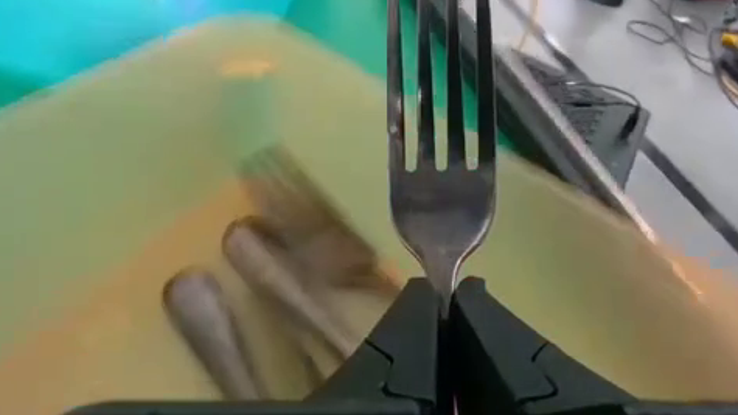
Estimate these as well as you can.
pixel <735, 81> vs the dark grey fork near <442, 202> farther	pixel <735, 81>
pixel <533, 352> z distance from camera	7 cm
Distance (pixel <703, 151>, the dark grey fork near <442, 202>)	204 cm
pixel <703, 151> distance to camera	175 cm
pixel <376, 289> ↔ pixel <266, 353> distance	5 cm
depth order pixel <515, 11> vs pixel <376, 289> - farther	pixel <515, 11>
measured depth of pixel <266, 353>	19 cm
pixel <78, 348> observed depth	18 cm
